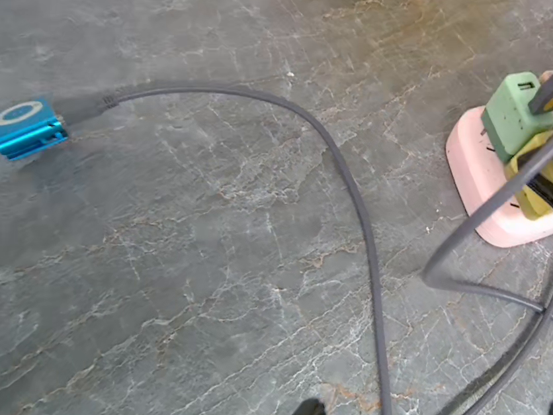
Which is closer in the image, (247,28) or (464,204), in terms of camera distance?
(464,204)

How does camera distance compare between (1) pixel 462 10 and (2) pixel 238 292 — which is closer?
(2) pixel 238 292

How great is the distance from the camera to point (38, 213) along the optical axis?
0.295 metres

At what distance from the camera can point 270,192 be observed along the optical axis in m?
0.303

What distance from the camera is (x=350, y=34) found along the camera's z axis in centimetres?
35.5

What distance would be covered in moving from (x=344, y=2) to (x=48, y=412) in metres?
0.311

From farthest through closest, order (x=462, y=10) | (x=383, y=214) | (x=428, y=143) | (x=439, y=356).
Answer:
(x=462, y=10) → (x=428, y=143) → (x=383, y=214) → (x=439, y=356)

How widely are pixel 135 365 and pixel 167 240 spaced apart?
6.2cm

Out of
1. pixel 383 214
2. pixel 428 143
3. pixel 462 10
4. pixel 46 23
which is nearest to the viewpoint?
pixel 383 214

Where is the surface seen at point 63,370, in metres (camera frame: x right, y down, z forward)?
(-0.094, 0.071, 0.266)

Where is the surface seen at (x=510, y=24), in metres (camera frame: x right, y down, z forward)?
(0.219, -0.165, 0.373)

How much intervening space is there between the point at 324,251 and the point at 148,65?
0.544 ft

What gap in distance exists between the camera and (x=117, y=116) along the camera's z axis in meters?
0.319

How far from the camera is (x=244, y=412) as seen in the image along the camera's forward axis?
0.258 m

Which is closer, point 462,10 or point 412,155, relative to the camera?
point 412,155

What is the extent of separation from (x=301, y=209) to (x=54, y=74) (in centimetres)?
16.8

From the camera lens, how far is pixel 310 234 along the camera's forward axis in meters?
0.293

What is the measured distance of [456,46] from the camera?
35.8 cm

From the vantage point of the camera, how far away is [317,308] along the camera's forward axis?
0.276m

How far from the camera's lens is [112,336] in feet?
0.891

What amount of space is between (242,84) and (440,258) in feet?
0.585

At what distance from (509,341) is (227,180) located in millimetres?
207

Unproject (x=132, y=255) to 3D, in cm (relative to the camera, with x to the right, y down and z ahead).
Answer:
(-7.2, 2.3, 28.7)
